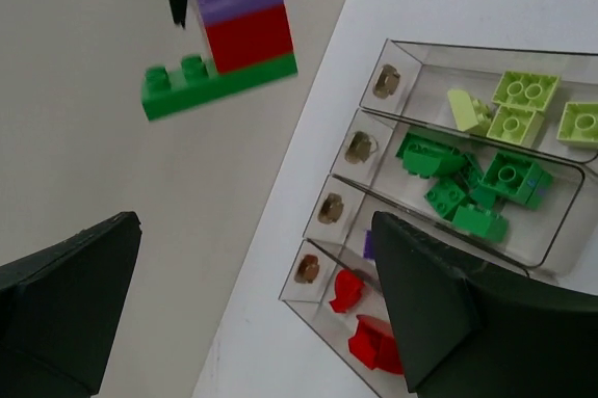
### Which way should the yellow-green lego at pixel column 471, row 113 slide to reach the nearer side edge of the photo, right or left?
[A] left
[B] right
[B] right

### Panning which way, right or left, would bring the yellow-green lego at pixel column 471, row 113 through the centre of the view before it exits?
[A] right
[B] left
[A] right

